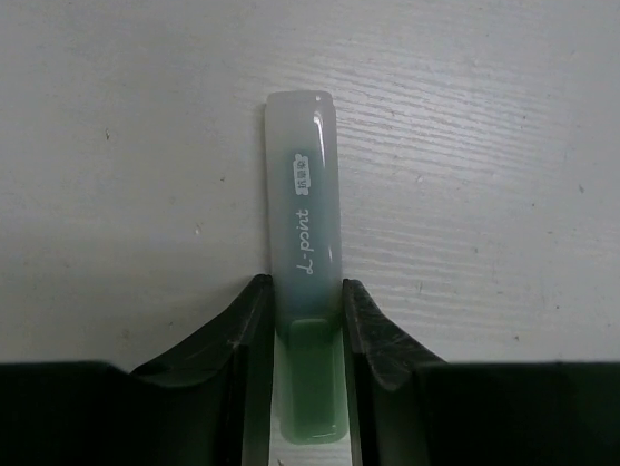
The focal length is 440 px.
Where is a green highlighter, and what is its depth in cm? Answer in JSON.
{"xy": [301, 120], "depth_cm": 14.4}
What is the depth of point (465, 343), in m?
0.168
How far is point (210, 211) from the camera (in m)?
0.151
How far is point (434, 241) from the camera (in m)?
0.164
